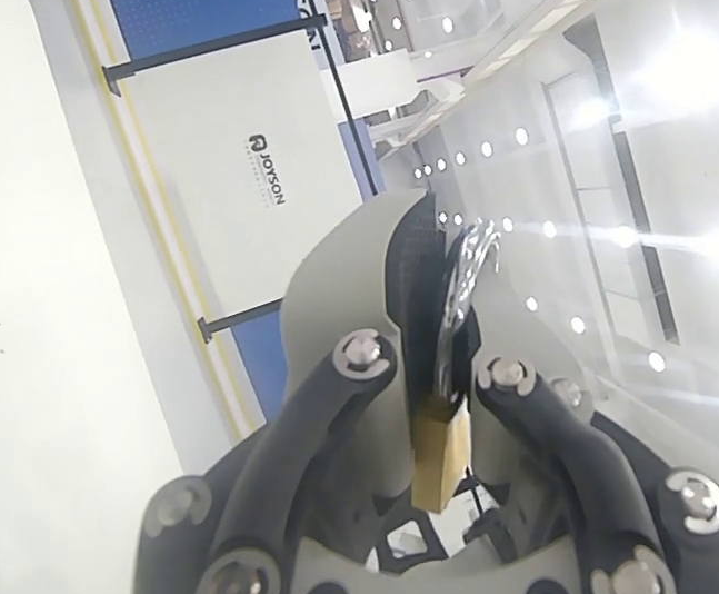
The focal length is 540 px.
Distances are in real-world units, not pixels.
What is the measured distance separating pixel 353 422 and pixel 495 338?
0.111 ft

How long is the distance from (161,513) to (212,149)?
10.225 feet

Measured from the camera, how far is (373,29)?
7038 millimetres

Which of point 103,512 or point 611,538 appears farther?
point 103,512

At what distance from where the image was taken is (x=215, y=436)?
3.059 meters

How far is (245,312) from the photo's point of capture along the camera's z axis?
123.11 inches

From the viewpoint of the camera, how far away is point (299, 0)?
117.32 inches

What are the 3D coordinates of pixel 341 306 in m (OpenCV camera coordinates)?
(-0.003, 0.002, 0.106)

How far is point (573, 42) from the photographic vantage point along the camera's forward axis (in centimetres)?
493.3

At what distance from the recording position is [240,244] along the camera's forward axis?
3.059 metres

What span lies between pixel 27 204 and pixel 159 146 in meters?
2.726

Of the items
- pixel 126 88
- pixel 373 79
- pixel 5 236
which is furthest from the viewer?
pixel 373 79

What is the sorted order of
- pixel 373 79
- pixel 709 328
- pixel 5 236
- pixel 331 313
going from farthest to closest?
pixel 373 79 > pixel 709 328 > pixel 5 236 > pixel 331 313

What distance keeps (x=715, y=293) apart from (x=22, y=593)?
5.286 meters

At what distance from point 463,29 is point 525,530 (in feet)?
23.511

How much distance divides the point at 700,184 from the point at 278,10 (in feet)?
11.991

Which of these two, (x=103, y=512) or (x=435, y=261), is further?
(x=103, y=512)

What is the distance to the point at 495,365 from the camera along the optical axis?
9.4 cm

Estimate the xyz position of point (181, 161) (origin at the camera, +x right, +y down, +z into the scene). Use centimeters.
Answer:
(-95.3, -73.2, 299.4)

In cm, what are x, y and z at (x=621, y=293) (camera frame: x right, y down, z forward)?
(292.8, -2.0, 560.5)

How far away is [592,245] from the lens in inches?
227.77

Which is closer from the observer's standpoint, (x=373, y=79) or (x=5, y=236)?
(x=5, y=236)

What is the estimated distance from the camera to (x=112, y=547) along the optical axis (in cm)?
47.5
